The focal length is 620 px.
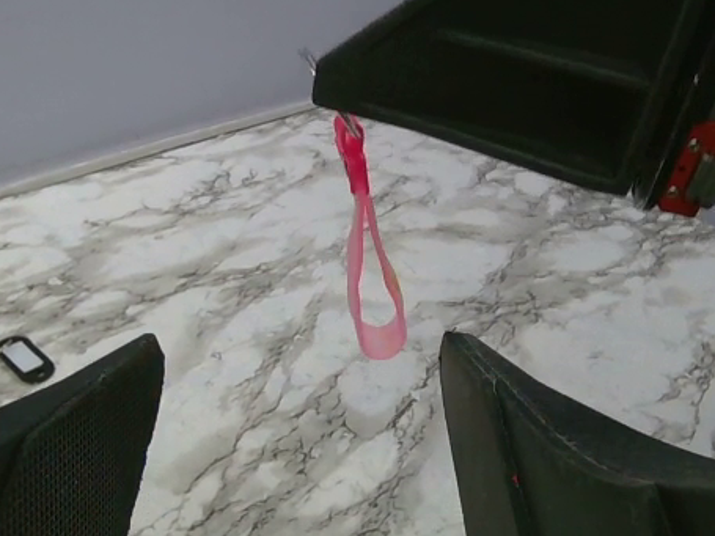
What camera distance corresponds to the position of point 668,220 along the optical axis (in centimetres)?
59.4

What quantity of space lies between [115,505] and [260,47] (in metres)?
0.67

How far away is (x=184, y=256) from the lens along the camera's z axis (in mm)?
492

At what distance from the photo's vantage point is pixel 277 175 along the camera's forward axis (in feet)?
2.00

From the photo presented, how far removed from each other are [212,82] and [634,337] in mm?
501

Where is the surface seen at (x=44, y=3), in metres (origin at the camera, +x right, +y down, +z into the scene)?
(-0.276, -0.233, 0.529)

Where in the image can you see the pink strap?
(363, 263)

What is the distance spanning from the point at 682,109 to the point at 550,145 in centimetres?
3.1

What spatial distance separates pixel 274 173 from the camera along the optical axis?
0.61 meters

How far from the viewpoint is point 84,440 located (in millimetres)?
97

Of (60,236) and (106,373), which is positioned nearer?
(106,373)

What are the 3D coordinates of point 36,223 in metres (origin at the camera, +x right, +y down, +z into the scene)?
(-0.275, -0.038, 0.515)

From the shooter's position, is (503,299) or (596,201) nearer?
(503,299)

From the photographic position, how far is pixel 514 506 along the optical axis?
0.308 ft

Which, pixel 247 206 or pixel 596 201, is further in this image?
pixel 596 201

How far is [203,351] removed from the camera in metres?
0.41

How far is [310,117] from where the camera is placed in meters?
0.73

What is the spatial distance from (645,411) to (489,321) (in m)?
0.12
